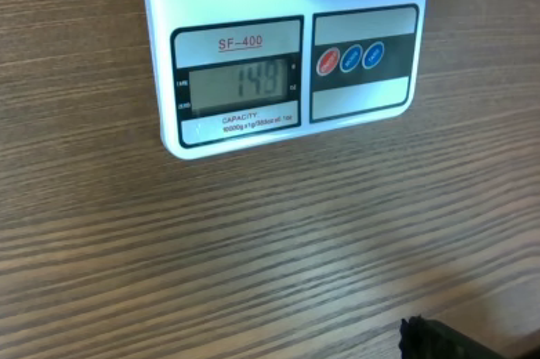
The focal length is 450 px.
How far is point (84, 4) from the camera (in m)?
0.20
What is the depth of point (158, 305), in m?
0.25
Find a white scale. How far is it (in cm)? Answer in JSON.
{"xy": [285, 33], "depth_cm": 21.3}
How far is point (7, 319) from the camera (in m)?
0.22
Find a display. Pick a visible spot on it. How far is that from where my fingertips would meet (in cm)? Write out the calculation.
Where the fingertips would meet: pixel (201, 337), depth ~ 9.5 cm
Display: pixel (252, 82), depth ~ 21.6 cm
Forward = object depth - fingertip depth = 21.6 - 9.5 = 12.1 cm
Right of the fingertips ~ 2.3 cm
Down from the fingertips ~ -8.0 cm
Distance = sqrt(forward**2 + right**2 + down**2) = sqrt(12.1**2 + 2.3**2 + (-8.0)**2) = 14.7 cm
